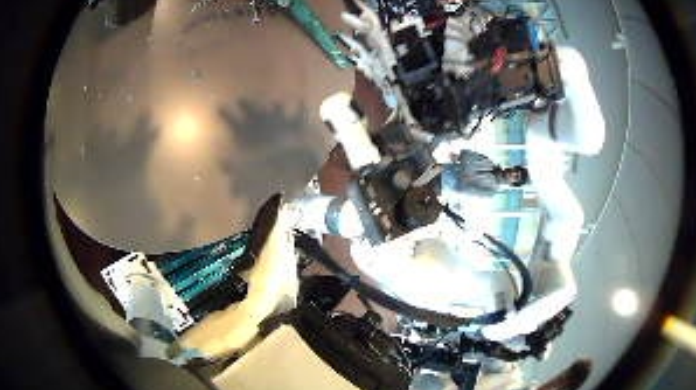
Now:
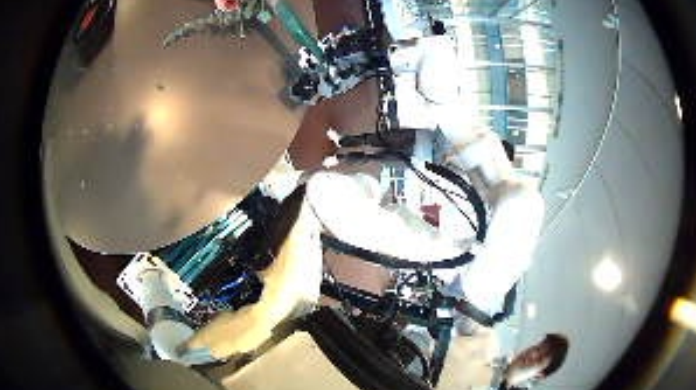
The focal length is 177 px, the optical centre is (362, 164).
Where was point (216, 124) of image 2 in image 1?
[248, 131]
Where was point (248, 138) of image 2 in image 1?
[280, 153]
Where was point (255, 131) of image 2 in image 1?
[288, 147]
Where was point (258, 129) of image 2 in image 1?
[290, 145]
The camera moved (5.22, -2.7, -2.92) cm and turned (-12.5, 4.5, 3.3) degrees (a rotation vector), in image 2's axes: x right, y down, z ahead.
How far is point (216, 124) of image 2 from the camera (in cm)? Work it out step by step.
Same point in image 1: (248, 131)
Lens distortion: too large to triangulate
Depth by eye ≈ 27.4 cm
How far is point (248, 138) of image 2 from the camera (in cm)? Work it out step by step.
Same point in image 1: (280, 153)
Lens distortion: too large to triangulate
Depth by eye ≈ 34.3 cm
